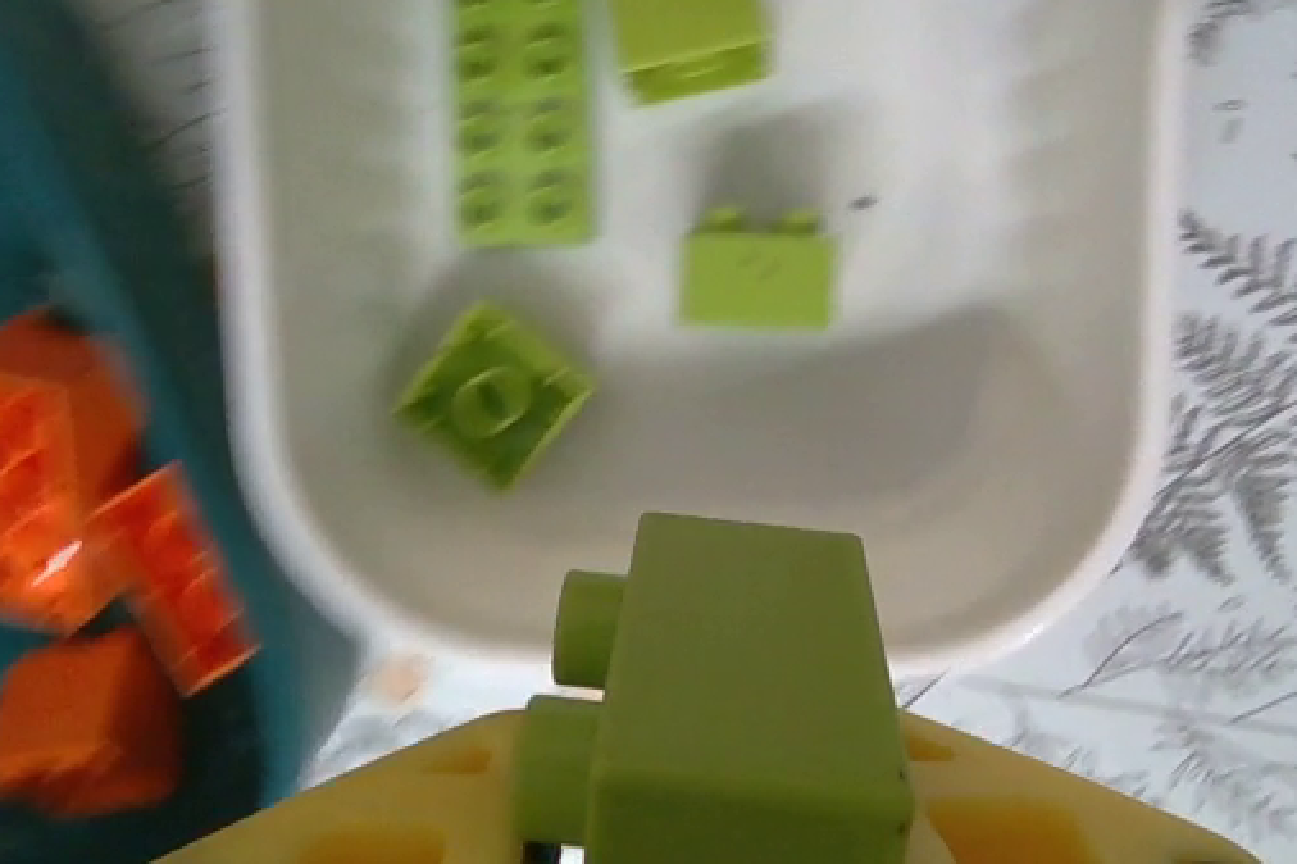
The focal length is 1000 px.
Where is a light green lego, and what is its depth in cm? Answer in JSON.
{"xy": [524, 157], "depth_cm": 22.6}
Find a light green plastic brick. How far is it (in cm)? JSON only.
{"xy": [495, 396], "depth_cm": 22.0}
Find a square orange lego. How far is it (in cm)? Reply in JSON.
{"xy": [80, 737], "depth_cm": 22.7}
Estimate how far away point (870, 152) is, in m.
0.23
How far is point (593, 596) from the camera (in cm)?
8.9
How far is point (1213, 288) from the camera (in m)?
0.23
